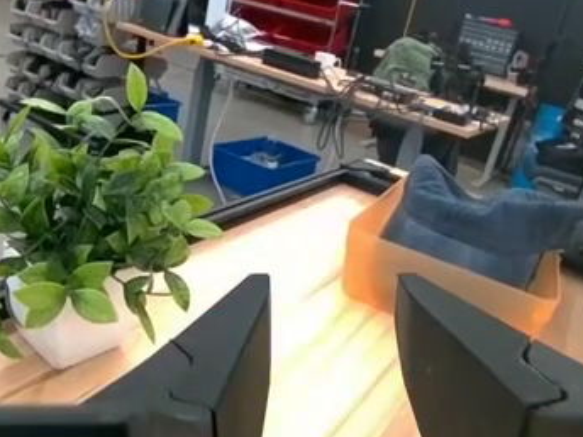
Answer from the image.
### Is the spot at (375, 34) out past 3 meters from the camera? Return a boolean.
True

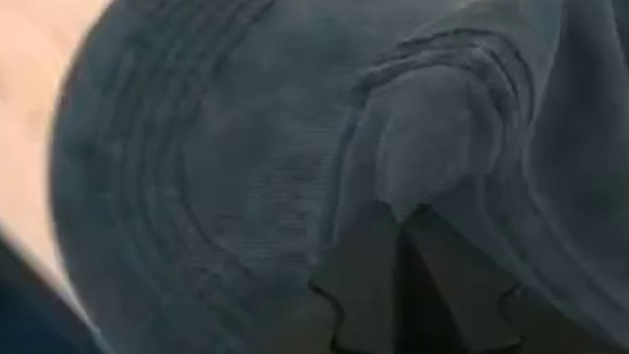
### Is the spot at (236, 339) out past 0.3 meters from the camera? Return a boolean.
False

